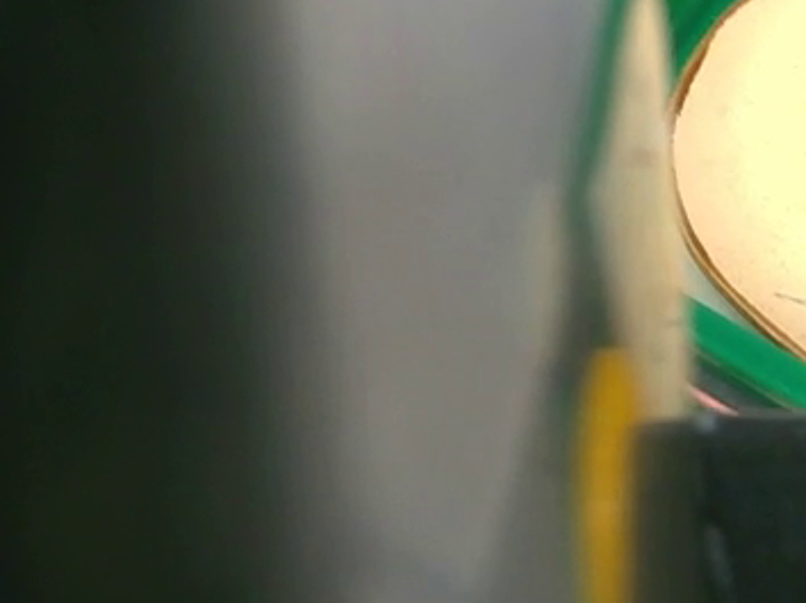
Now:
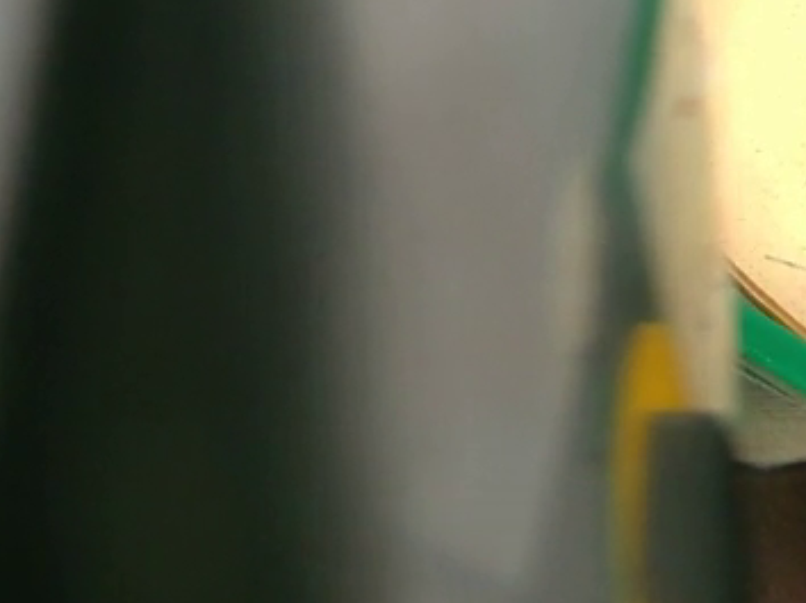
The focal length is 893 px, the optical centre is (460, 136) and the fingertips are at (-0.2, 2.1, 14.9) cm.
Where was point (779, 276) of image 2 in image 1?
[789, 312]
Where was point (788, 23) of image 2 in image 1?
[790, 81]
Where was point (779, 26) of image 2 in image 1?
[781, 84]
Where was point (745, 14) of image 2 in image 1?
[750, 74]
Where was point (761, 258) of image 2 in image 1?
[771, 295]
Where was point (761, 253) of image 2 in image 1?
[771, 291]
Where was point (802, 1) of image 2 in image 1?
[801, 60]
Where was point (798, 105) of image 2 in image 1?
[801, 156]
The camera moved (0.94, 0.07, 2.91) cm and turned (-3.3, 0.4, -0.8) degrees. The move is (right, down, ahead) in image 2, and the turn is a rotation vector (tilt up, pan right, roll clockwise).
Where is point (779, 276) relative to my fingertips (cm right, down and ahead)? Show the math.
Same point in image 1: (789, 312)
Lens distortion: small, but the point shifts too little to triangulate reliably
Depth ≈ 26.2 cm
Right of the camera = (x - centre x) * depth / focal length = (779 - 460) * 26.2 / 893 = 9.4 cm
Down from the camera = (y - centre y) * depth / focal length = (276 - 136) * 26.2 / 893 = 4.1 cm
From the fingertips = (right, down, depth) - fingertips = (9.4, 4.1, 26.2) - (-0.2, 2.1, 14.9) = (9.6, 2.0, 11.3) cm
Would closing now pinch that exact spot? no
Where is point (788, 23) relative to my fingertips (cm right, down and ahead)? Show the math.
Same point in image 1: (790, 81)
Lens distortion: small, but the point shifts too little to triangulate reliably
Depth ≈ 30.2 cm
Right of the camera = (x - centre x) * depth / focal length = (788 - 460) * 30.2 / 893 = 11.1 cm
Down from the camera = (y - centre y) * depth / focal length = (23 - 136) * 30.2 / 893 = -3.8 cm
From the fingertips = (right, down, depth) - fingertips = (11.1, -3.8, 30.2) - (-0.2, 2.1, 14.9) = (11.3, -5.9, 15.3) cm
Would closing now pinch that exact spot? no
